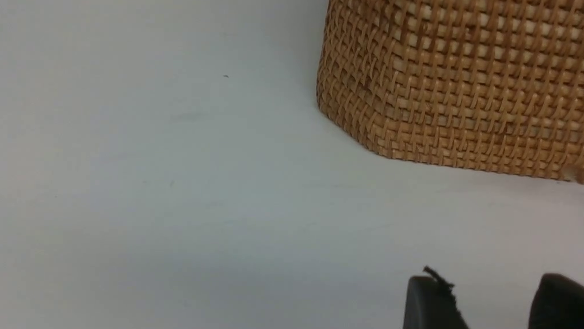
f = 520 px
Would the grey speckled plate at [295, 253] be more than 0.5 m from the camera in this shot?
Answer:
There isn't a grey speckled plate in this view.
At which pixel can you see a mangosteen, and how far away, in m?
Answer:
I don't see the mangosteen anywhere in the frame.
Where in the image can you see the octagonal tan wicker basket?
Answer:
[491, 72]
